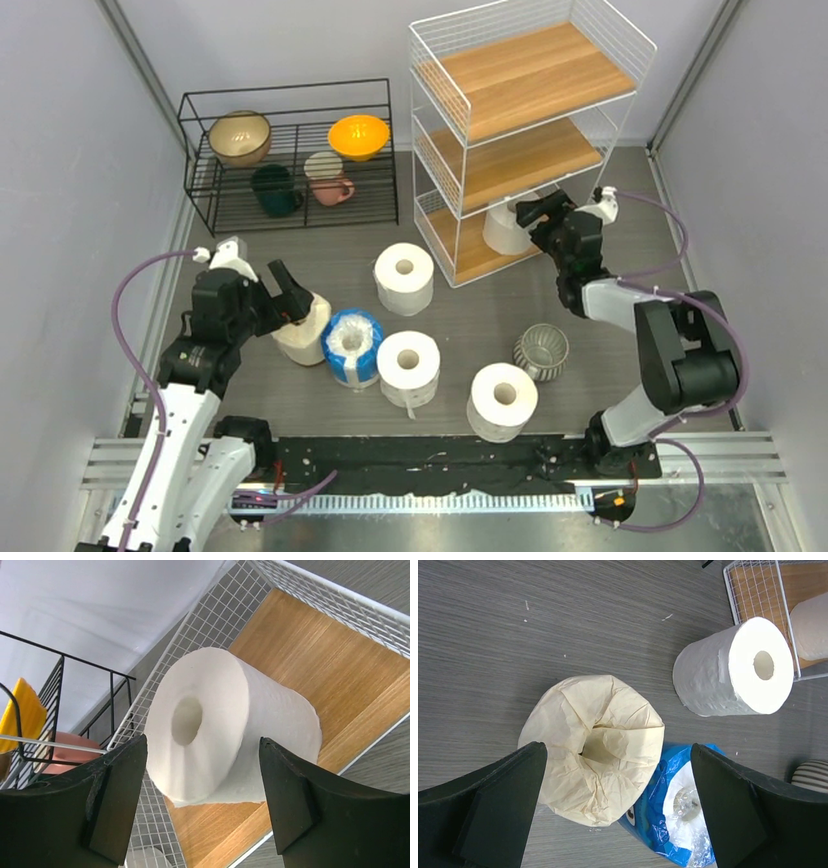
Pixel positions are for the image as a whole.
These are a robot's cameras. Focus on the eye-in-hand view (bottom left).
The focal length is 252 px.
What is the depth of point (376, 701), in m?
0.18
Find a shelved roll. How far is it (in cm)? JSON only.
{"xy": [256, 721], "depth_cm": 14.6}
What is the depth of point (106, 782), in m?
0.09
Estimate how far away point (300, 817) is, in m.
0.09
